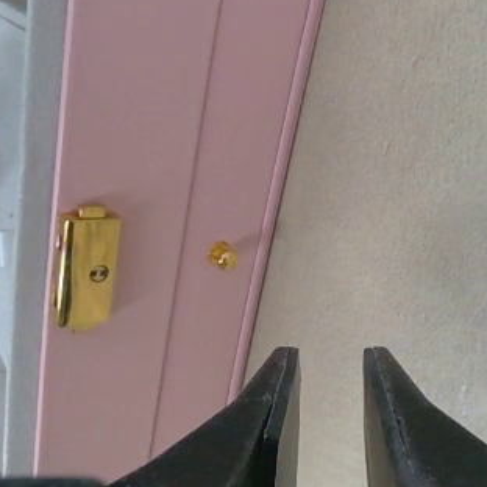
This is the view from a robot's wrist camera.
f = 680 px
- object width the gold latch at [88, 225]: 1.6 cm
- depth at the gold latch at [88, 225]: 18.3 cm
